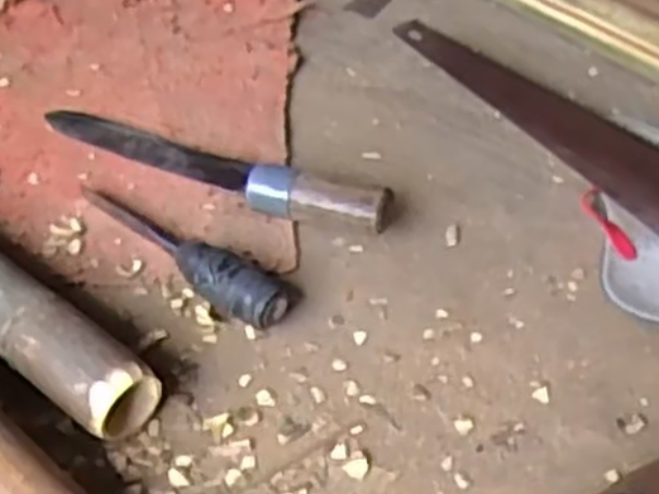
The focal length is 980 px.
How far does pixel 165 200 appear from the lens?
2.465ft

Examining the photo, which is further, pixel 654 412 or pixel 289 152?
pixel 289 152

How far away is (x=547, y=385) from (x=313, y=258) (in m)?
0.19

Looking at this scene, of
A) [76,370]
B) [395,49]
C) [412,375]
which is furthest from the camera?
[395,49]

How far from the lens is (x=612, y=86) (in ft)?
2.85

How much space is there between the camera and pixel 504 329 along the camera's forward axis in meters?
0.68

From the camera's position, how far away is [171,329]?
26.45 inches

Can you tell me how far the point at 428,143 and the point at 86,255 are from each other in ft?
0.98

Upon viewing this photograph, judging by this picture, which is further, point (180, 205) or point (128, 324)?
point (180, 205)

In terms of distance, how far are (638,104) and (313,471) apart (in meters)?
0.45

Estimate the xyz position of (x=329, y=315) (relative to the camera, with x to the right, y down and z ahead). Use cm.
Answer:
(0.0, 4.8, 68.6)

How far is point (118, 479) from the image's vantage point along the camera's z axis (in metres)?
0.59

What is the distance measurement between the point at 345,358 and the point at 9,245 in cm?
26.5

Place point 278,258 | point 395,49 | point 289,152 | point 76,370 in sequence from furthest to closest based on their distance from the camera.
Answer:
point 395,49
point 289,152
point 278,258
point 76,370

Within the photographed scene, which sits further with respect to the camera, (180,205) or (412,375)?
(180,205)

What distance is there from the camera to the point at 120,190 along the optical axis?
0.75 meters

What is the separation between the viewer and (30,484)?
519 mm

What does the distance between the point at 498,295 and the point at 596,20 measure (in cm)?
31.1

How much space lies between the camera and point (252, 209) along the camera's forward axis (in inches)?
29.20

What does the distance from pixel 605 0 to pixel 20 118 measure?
51.9 cm

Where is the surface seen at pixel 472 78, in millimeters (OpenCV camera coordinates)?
(124, -146, 854)

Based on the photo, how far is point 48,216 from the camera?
0.73 metres

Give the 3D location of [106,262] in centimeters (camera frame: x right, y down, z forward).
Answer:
(-16.3, 1.1, 71.3)
